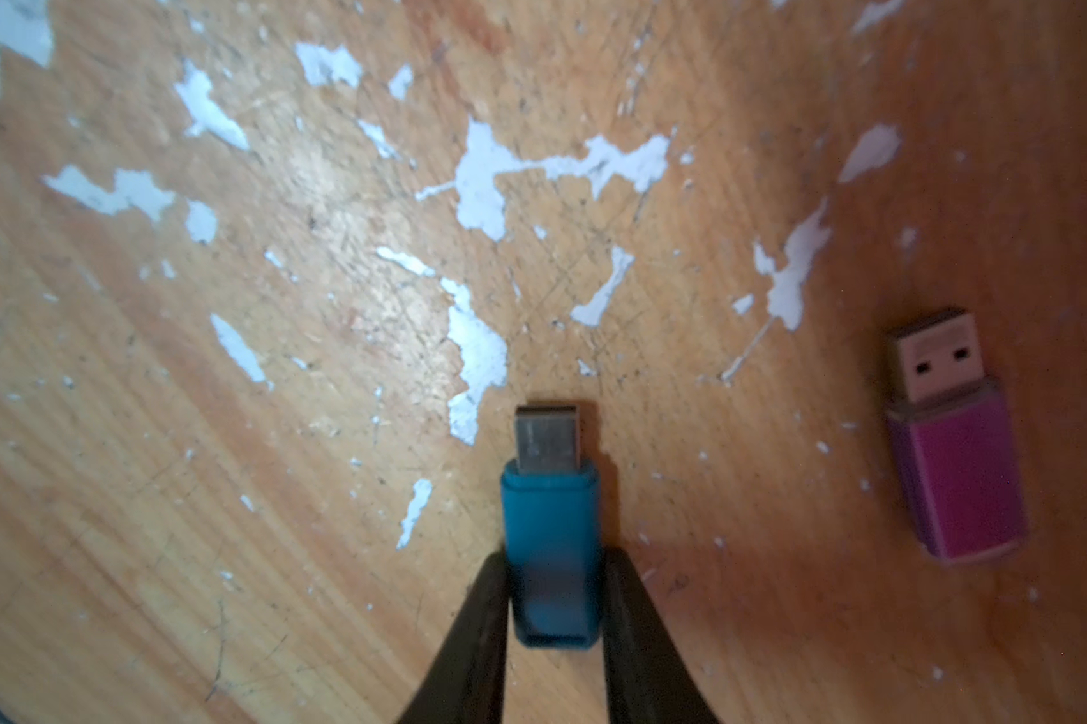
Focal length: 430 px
Tell me the width of the blue drive at (551, 504) in the real world. [centimeters]
=> 1.9
How long is the purple plastic usb drive at (946, 416) in reality? [centimeters]
=> 4.7
What's the length of the vector from the blue drive at (551, 504) to the purple plastic usb drive at (946, 416)? [centimeters]
=> 7.3
